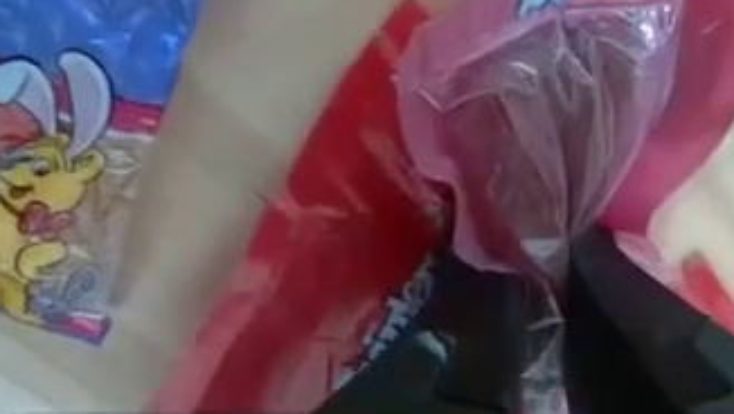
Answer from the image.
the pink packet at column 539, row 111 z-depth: 87 millimeters.
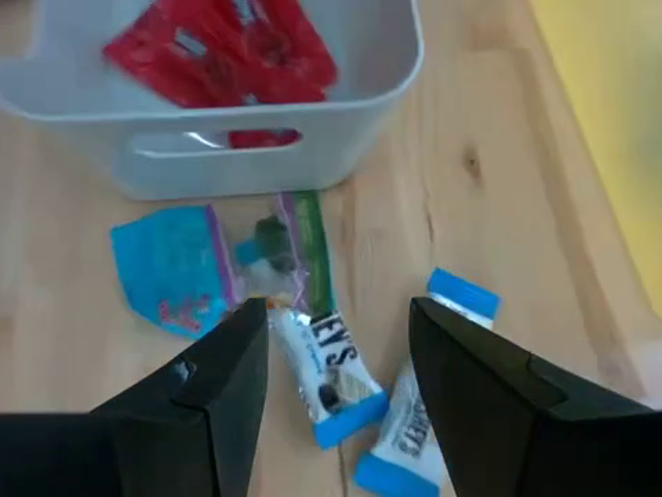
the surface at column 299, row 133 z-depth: 151 millimeters.
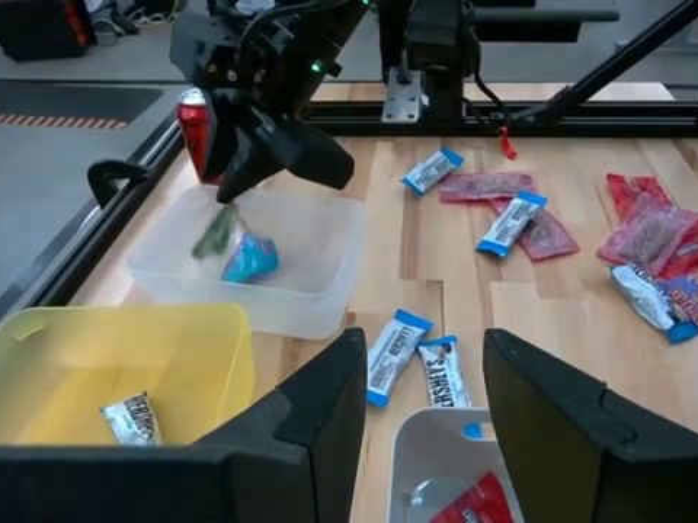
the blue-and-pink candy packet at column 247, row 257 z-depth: 455 millimeters.
